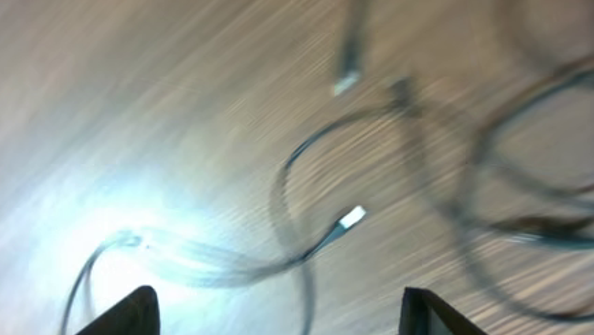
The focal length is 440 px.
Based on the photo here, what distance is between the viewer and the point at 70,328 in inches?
15.45

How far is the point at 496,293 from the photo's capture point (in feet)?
0.95

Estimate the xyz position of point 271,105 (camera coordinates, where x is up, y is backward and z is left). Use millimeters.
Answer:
(44, -317, 19)

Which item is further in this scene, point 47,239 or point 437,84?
point 47,239

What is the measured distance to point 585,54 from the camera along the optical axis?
260 millimetres

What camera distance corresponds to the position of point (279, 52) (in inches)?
12.25

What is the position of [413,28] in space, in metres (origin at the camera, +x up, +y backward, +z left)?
(0.090, -0.285, -0.075)

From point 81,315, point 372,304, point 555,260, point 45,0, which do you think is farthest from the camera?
point 81,315

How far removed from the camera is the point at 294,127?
315 mm

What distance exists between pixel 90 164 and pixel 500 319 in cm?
32.9

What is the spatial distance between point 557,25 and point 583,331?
0.19m

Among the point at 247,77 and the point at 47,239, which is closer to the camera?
the point at 247,77

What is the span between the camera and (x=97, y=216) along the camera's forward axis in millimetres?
371

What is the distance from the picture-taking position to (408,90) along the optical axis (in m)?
0.29

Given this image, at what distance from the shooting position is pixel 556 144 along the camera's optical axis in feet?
0.89

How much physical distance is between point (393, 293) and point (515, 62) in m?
0.17

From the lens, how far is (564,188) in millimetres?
272

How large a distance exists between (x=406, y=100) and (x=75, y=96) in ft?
0.88

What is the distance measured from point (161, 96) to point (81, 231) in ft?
0.46

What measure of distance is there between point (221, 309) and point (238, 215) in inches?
3.02

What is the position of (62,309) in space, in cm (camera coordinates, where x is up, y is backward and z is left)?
(-12.6, -39.3, 20.9)

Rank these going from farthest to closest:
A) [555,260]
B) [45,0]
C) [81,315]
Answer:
[81,315], [45,0], [555,260]

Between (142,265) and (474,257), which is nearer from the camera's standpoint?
(474,257)
